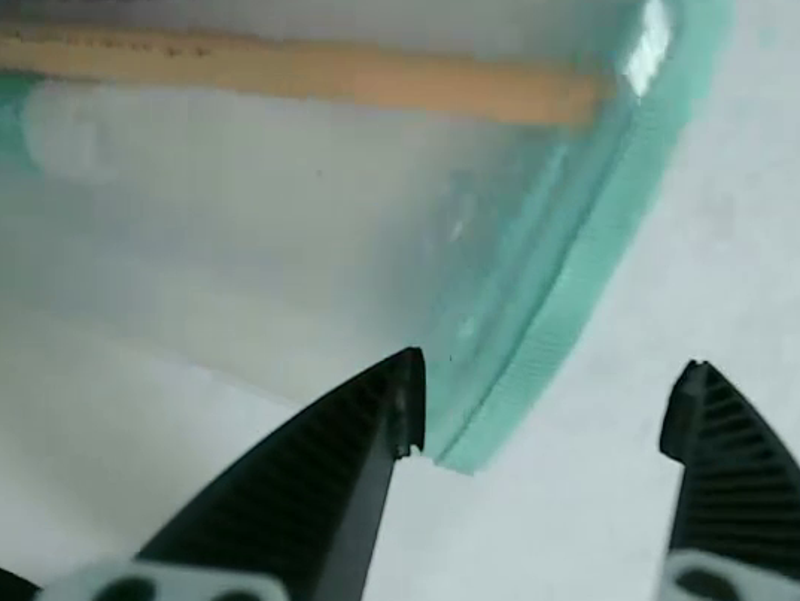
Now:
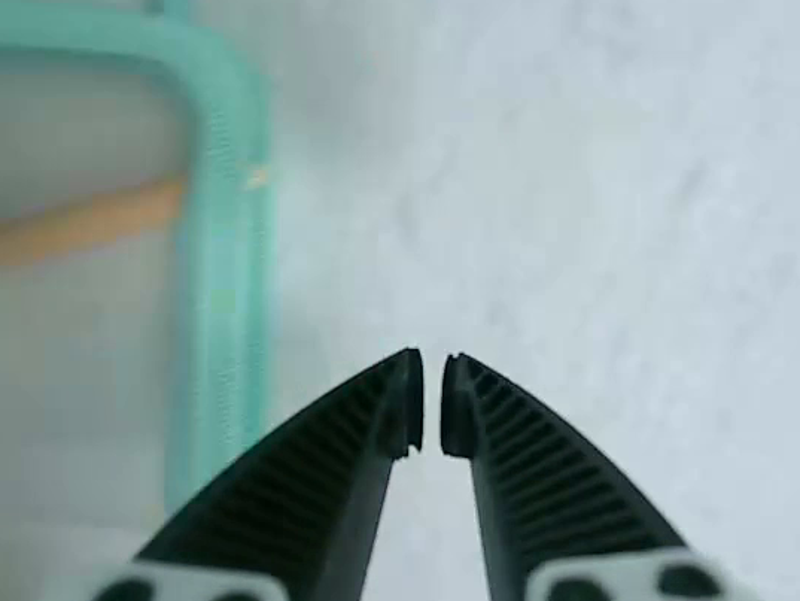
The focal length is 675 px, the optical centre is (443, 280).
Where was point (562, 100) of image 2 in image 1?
out of view
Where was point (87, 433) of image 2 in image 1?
[266, 279]
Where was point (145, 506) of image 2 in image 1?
[285, 367]
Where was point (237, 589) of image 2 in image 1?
on the gripper
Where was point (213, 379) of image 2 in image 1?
[437, 279]
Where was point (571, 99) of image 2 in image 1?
out of view
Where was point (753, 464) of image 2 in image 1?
out of view
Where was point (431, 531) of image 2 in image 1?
[556, 486]
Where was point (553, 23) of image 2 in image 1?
out of view
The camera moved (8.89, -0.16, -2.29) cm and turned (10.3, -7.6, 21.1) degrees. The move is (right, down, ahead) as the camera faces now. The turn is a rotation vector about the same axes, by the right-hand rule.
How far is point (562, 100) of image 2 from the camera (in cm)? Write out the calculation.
In image 1: out of view, so can't triangulate
Estimated depth ≈ 15.8 cm
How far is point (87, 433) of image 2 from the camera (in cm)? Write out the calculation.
In image 1: (266, 279)
Lens distortion: small
With the camera's turn undone = (266, 279) rotated by (-10.3, 7.6, -21.1) degrees = (388, 446)
Shift in x = 388 - 87 = 301 px
Pixels from centre = 388 - 443 = -55 px
Depth = (focal length · move right - pixels from centre · move ahead) / shift = (675 · 8.89 - (-55) · (-2.29)) / 301 = (6000.75 - 125.95) / 301 = 5874.8 / 301 = 19.5 cm
